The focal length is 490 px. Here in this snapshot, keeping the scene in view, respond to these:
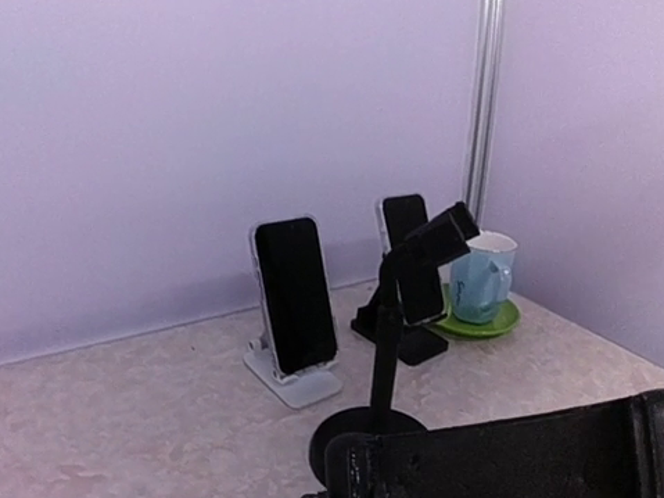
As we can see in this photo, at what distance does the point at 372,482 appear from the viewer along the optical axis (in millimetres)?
90

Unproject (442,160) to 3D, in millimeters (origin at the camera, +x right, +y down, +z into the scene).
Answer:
(189, -153, 817)

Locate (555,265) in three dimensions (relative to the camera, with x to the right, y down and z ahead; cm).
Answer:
(37.1, 2.5, 75.9)

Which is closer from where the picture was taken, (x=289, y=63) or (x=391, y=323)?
(x=391, y=323)

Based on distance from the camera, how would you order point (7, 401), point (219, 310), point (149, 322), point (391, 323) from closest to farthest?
point (391, 323), point (7, 401), point (149, 322), point (219, 310)

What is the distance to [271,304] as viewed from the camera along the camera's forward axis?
45.3cm

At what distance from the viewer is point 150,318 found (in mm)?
610

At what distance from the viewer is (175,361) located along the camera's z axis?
524 mm

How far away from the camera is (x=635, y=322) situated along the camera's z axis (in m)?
0.65

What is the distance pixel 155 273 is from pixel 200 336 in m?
0.10

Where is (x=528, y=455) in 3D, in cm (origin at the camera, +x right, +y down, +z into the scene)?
(4.0, 4.1, 8.7)

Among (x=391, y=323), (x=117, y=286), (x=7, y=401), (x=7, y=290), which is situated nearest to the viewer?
(x=391, y=323)

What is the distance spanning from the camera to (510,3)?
2.415 feet

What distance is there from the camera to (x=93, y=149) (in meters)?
0.51

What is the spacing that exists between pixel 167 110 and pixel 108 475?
398 millimetres

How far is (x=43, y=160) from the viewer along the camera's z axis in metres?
0.48

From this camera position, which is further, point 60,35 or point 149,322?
point 149,322

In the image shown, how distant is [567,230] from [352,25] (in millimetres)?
460

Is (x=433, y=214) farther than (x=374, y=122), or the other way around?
(x=433, y=214)

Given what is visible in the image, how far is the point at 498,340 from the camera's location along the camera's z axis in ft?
1.98

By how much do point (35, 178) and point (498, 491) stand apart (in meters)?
0.55

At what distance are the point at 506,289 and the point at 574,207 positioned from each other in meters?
0.23

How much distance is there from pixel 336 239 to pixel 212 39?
34.4 cm
